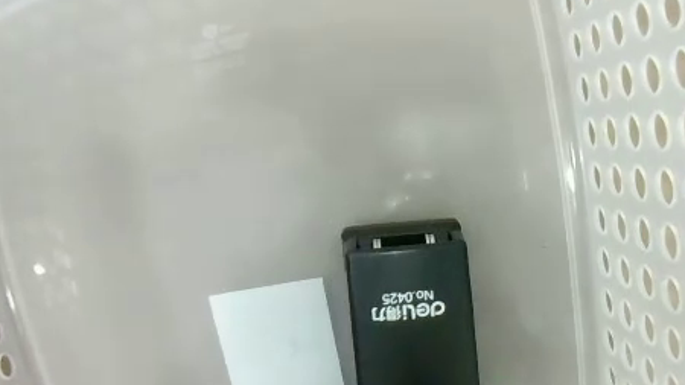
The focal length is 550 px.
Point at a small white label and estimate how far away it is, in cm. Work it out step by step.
Location: (399, 305)
Endpoints: (372, 308), (444, 302)
Size in the image = √((444 − 372)² + (308 − 302)²) = 72 px
Actual size ≈ 1.6 cm
Depth = focal length × actual size / size in the image = 550 × 1.6 / 72 = 12.2 cm
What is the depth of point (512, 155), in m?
0.152
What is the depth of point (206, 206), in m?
0.155
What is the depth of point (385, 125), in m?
0.150
